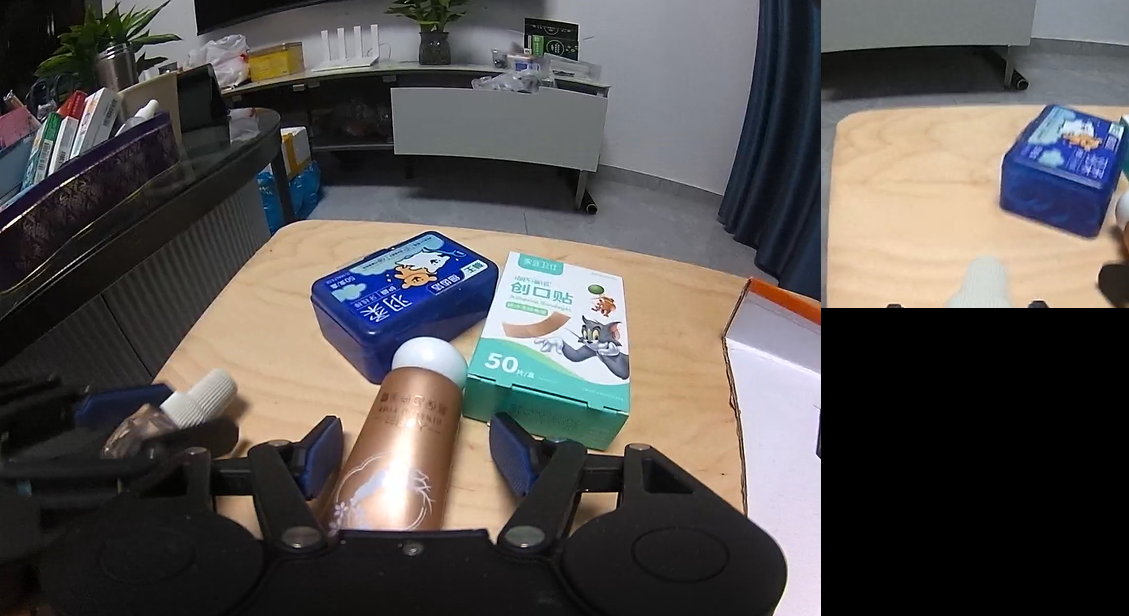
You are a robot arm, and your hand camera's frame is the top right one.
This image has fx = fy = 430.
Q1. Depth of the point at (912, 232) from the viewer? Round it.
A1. 20 cm.

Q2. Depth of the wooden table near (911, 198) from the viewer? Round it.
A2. 22 cm.

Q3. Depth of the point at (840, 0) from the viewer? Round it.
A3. 93 cm.

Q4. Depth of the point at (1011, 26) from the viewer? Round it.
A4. 110 cm.

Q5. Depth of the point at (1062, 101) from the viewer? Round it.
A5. 127 cm.

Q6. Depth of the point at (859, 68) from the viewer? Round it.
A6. 133 cm.

